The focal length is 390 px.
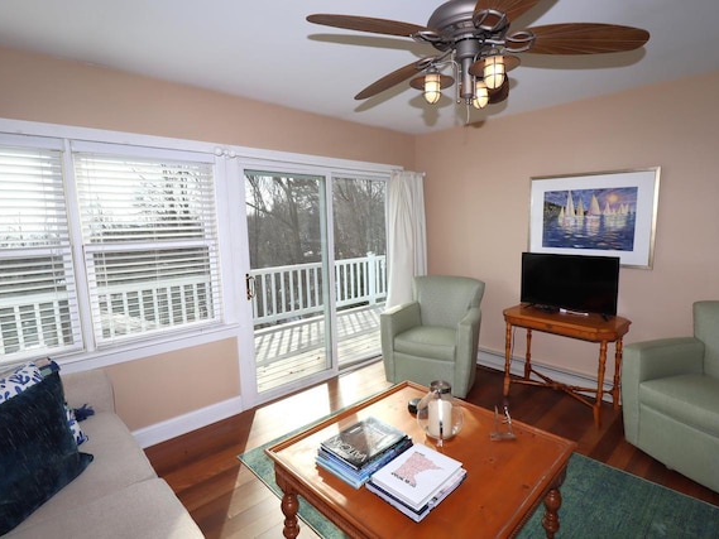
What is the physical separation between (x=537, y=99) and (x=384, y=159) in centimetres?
148

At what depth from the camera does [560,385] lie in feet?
9.97

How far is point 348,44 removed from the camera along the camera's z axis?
2044 mm

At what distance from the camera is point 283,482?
158cm

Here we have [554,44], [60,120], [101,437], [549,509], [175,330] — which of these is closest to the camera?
[554,44]

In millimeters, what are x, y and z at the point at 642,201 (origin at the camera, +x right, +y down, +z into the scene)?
(2081, -501, 2773)

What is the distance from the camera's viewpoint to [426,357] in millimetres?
3128

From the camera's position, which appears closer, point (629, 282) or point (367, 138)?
point (629, 282)

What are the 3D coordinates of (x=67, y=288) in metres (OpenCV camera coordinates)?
(-1.69, 0.11, 2.29)

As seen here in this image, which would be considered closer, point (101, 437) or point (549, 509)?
point (549, 509)

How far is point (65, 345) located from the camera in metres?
2.32

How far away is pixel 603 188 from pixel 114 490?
11.5ft

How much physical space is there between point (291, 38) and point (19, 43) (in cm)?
135

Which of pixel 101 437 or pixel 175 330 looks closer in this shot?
pixel 101 437

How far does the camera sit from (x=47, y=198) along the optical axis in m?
2.20

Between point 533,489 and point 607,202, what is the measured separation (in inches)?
94.7

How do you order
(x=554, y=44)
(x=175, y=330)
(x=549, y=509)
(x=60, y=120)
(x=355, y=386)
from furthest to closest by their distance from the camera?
(x=355, y=386)
(x=175, y=330)
(x=60, y=120)
(x=549, y=509)
(x=554, y=44)

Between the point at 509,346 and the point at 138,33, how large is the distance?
10.3ft

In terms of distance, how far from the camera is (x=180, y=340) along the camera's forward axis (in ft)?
8.84

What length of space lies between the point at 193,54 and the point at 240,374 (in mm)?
2180

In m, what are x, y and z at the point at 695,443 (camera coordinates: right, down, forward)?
(1.77, 0.92, 1.98)

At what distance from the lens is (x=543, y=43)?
4.17 feet

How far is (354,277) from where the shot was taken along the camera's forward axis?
495 cm
